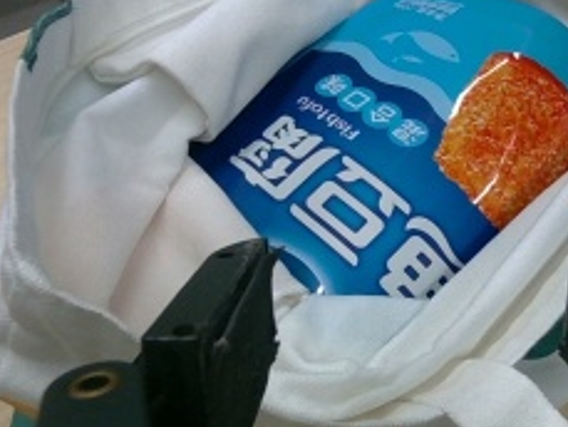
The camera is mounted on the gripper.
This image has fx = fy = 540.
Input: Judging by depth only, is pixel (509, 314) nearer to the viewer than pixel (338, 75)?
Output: yes
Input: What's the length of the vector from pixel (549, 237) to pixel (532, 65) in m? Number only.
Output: 0.107
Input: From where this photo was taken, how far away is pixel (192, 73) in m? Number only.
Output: 0.222
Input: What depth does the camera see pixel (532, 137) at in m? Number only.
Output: 0.227
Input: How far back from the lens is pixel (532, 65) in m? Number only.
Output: 0.238
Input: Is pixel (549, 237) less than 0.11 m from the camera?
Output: no
